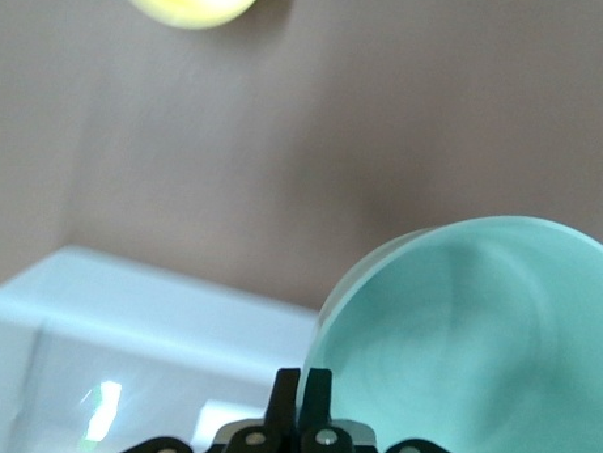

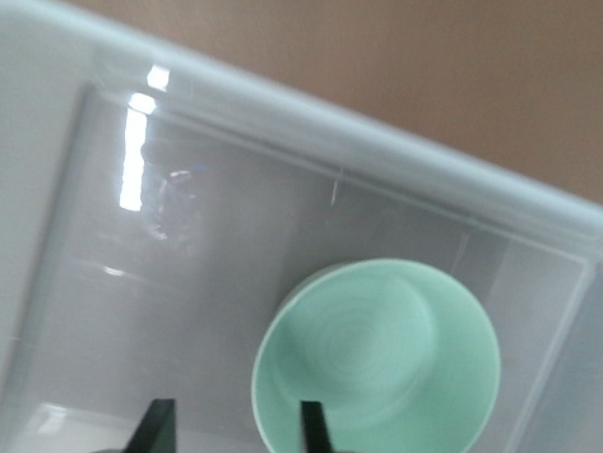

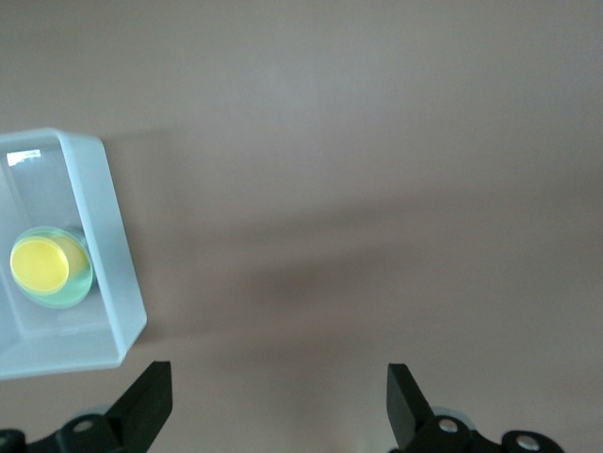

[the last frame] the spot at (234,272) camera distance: 57.3 centimeters.
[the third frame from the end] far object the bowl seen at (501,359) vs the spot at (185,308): The spot at (185,308).
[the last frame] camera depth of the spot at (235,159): 53.0 centimeters.
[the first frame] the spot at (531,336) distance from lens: 19.7 centimeters.
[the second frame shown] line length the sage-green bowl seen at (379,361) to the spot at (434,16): 17.6 centimeters.
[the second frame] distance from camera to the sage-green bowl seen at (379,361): 26.5 centimeters.
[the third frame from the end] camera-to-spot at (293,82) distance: 31.9 centimeters.
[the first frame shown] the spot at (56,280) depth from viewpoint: 29.4 centimeters.
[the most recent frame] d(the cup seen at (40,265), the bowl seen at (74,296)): 7.4 centimeters.
